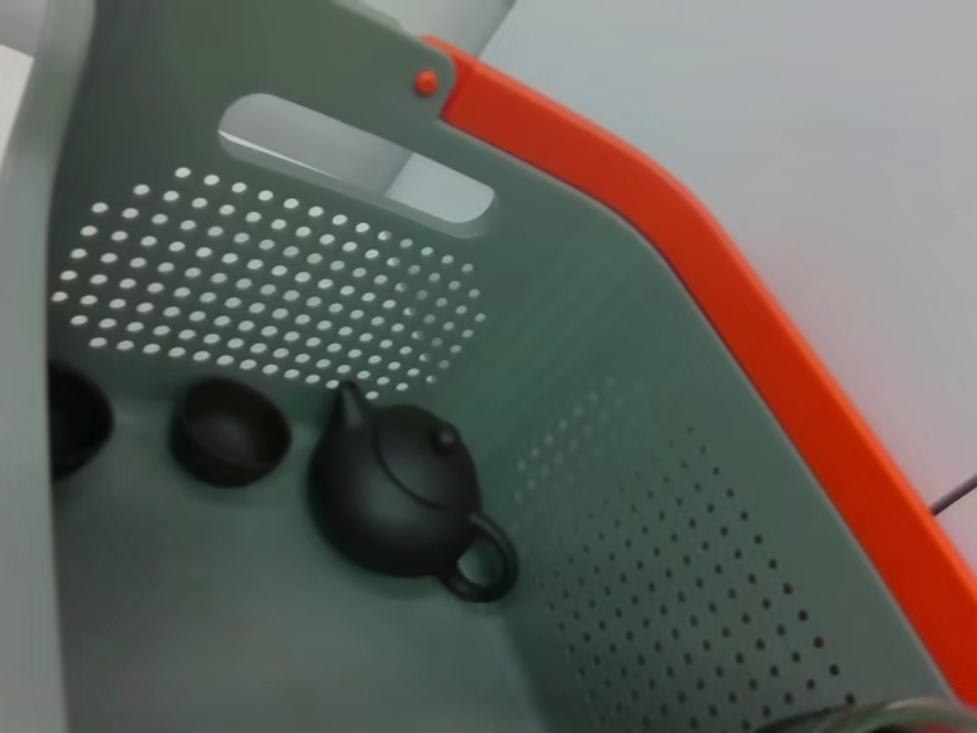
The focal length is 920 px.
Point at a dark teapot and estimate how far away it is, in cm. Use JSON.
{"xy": [400, 501], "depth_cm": 36.3}
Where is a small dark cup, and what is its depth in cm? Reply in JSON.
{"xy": [231, 432], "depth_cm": 36.5}
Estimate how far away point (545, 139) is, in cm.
34.2
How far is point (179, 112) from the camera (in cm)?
27.9
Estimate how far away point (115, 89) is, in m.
0.263
